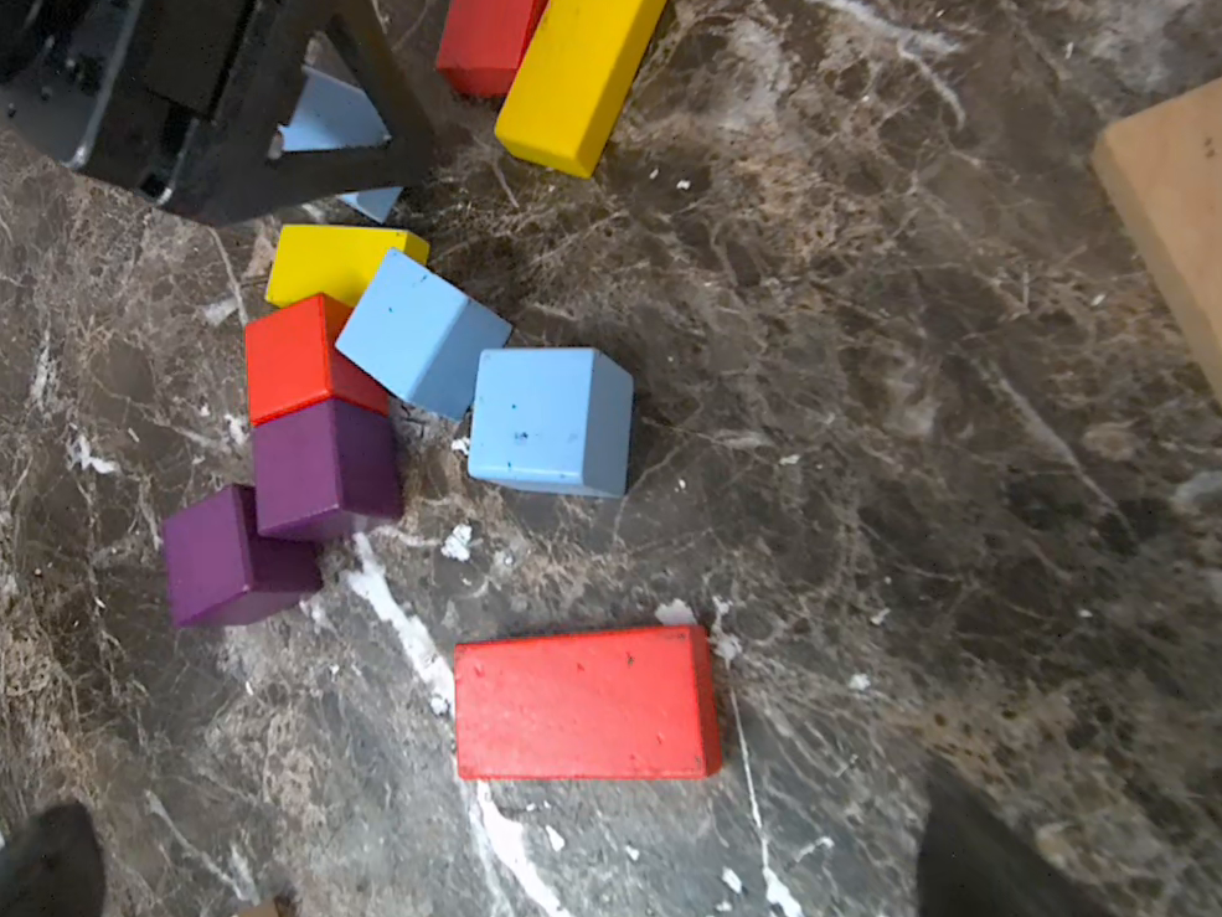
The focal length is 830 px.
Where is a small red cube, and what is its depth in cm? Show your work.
Pixel: (299, 360)
Edge pixels: (311, 297), (319, 403)
Size in pixels = √((319 − 311)² + (403 − 297)²) = 106 px
Physical size ≈ 2.9 cm
Distance from the camera = focal length × physical size ÷ size in pixels = 830 × 2.9 ÷ 106 = 22.7 cm
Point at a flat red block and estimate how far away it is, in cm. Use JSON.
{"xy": [582, 702], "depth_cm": 19.0}
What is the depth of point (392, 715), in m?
0.227
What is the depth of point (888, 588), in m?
0.181
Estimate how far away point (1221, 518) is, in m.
0.159
